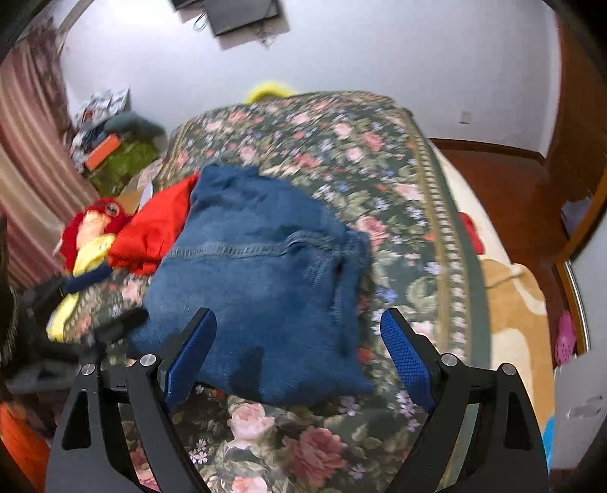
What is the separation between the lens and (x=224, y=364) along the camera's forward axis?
0.534 ft

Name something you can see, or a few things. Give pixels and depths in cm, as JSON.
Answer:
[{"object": "bed", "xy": [379, 181], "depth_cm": 39.2}, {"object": "floral bedspread", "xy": [398, 211], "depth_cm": 33.3}, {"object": "folded jeans", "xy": [262, 289], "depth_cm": 19.9}]

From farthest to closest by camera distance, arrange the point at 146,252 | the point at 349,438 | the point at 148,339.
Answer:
the point at 146,252 → the point at 148,339 → the point at 349,438

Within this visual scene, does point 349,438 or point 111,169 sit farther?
point 111,169

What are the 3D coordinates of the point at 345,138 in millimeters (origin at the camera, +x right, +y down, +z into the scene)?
(106, -244, 454)

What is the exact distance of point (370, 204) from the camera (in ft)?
1.100

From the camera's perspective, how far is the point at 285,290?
7.84 inches

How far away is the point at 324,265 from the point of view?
8.49 inches

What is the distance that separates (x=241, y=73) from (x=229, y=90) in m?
0.139

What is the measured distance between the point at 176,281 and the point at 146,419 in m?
0.203

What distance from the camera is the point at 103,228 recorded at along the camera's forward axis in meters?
0.550

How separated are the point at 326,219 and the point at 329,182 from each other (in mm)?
142

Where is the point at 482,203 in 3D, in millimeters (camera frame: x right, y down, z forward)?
(993, -260, 934)

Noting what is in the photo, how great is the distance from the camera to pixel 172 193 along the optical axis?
43.3 centimetres

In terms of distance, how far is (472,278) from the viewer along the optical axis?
0.738 feet

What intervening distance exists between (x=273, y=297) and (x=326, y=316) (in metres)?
0.048

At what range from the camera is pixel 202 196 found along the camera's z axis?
0.301 m
